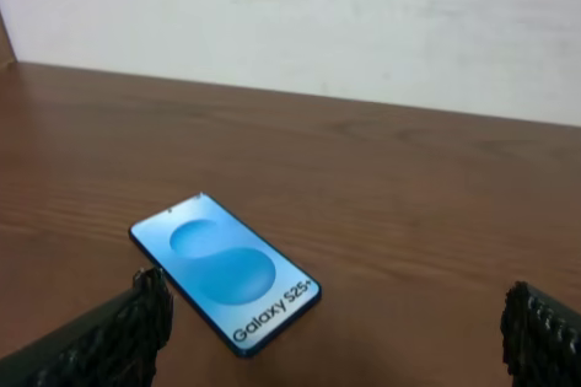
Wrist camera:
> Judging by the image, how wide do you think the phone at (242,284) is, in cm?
approx. 7.4cm
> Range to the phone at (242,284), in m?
approx. 0.289m
